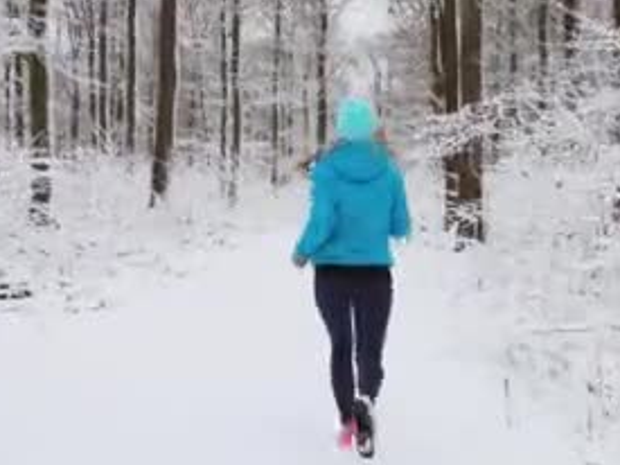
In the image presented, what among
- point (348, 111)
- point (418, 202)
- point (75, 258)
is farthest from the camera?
point (418, 202)

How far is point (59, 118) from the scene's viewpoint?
132 ft

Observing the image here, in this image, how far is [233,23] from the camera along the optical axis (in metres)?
26.8

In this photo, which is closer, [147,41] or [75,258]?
[75,258]

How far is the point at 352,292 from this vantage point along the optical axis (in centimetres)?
449

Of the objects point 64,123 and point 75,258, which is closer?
point 75,258

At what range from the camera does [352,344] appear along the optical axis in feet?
15.1

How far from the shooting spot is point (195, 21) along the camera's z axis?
1457 inches

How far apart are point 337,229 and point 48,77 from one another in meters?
10.7

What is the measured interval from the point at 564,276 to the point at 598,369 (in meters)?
3.03

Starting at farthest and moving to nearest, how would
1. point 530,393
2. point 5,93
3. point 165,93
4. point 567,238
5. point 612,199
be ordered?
point 5,93, point 165,93, point 567,238, point 612,199, point 530,393

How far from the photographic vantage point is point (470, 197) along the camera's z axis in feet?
41.1

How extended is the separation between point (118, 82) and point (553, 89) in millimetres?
32215

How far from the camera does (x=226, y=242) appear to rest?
15338mm

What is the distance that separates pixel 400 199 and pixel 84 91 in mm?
34011

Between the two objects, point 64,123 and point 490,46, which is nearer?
point 490,46

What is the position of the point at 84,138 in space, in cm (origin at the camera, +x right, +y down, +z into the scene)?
(-962, -402, 3770)

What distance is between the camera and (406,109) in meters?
37.7

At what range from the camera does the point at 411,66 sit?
37702mm

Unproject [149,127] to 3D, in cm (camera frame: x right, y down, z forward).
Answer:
(-693, -458, 3807)

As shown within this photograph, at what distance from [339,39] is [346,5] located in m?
8.19

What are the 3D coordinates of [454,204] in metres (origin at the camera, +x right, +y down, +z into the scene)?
(2.19, -0.43, 12.89)

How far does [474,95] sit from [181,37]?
80.7ft
